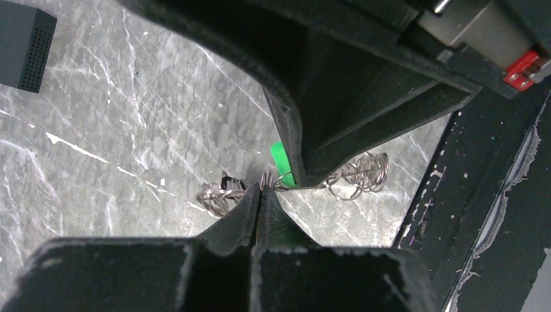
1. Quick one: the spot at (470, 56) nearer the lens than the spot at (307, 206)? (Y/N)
Y
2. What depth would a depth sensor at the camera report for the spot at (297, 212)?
29.5 cm
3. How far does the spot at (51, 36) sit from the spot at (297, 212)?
37.9 cm
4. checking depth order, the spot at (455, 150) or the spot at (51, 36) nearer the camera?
The spot at (455, 150)
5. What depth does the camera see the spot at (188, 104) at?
32.0 cm
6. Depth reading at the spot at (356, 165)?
28.6 cm
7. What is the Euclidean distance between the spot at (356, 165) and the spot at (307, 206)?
6.6 cm
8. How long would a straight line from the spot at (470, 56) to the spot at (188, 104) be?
30.1 cm
